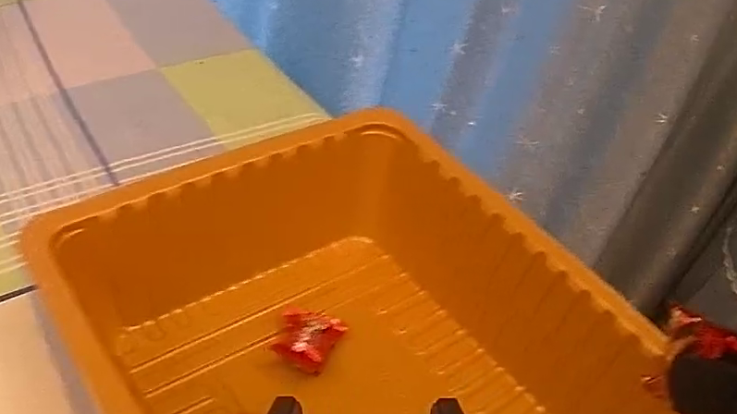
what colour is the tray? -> Orange
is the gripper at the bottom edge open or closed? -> Open
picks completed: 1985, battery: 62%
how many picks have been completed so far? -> 1985 picks have been completed.
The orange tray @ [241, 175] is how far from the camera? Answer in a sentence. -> I'd estimate 12.9 inches.
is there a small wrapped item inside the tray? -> Yes, there is a small wrapped item lying in the tray.
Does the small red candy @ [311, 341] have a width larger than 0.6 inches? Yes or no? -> yes
